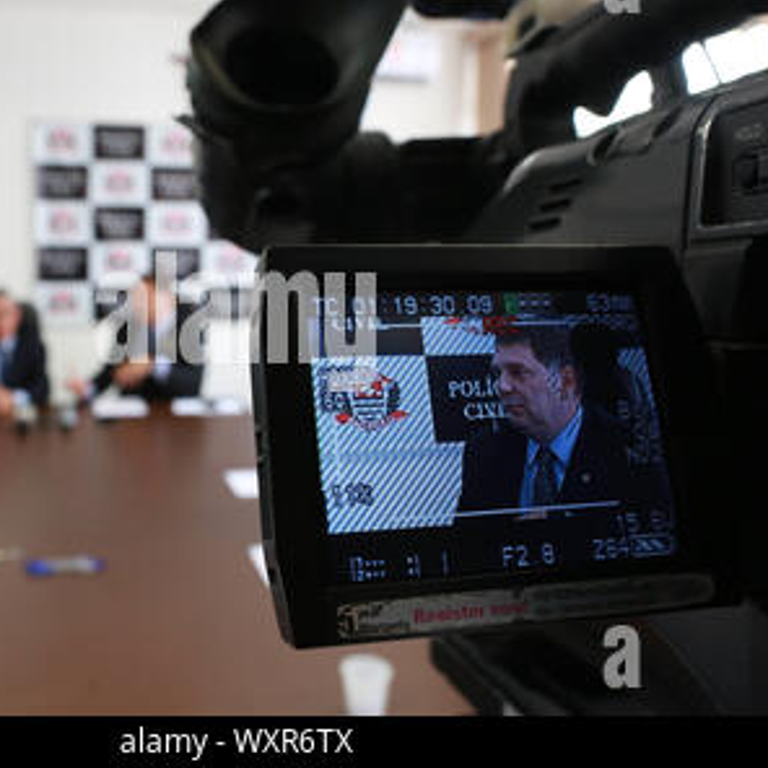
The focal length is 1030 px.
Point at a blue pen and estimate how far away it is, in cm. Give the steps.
Position in the image: (63, 566)
Edges: (27, 569), (105, 564)
Size in pixels = sqrt((105 - 27)**2 + (569 - 564)**2) = 78 px
Physical size ~ 13.8 cm
Depth = focal length * physical size / size in pixels = 1030 * 13.8 / 78 = 182.2 cm
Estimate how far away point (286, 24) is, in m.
0.918
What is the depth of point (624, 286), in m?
0.807
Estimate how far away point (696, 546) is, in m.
0.792
